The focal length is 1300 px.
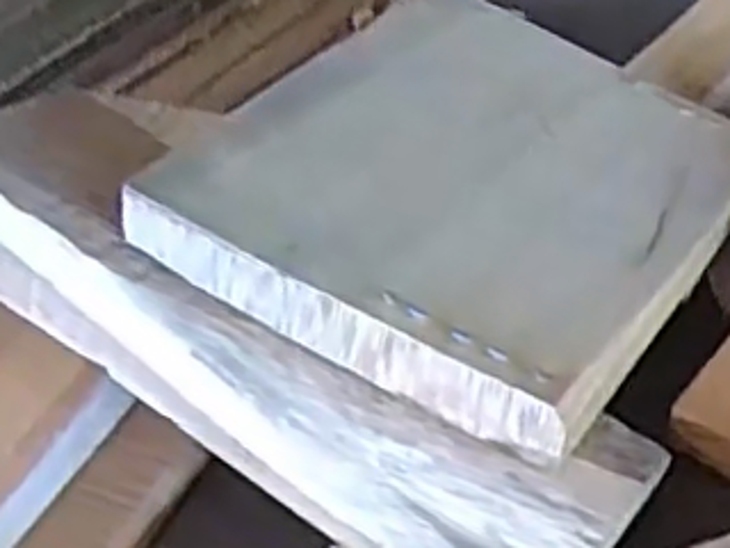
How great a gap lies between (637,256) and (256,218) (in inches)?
4.45

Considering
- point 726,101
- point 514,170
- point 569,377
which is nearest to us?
point 569,377

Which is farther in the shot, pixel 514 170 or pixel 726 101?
pixel 726 101

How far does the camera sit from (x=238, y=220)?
1.209 ft

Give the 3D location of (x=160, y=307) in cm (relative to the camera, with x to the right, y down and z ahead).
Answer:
(-5.8, 1.0, 38.4)

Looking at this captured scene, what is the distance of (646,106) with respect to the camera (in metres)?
0.45

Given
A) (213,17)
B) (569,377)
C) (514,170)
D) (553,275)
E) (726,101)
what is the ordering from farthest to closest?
(213,17) > (726,101) > (514,170) > (553,275) > (569,377)

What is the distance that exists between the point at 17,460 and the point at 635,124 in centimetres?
22.6

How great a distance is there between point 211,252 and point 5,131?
0.09 m

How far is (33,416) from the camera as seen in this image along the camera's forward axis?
1.379ft

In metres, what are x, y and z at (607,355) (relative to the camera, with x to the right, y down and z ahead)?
(0.067, 0.022, 0.352)

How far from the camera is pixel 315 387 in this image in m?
0.37

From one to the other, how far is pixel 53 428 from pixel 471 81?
175mm

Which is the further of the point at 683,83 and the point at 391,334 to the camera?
the point at 683,83

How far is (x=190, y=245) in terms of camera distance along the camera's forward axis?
374mm

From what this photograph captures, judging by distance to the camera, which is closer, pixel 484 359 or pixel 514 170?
pixel 484 359

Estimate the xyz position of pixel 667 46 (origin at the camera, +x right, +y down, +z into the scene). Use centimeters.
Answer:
(11.8, -8.9, 50.4)

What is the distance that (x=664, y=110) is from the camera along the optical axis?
449 millimetres

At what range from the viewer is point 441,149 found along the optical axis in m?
0.41

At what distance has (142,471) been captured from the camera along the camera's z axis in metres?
0.41

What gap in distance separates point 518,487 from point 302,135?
13.0 cm

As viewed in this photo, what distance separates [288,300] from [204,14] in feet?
4.00

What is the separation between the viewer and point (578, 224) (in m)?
0.39
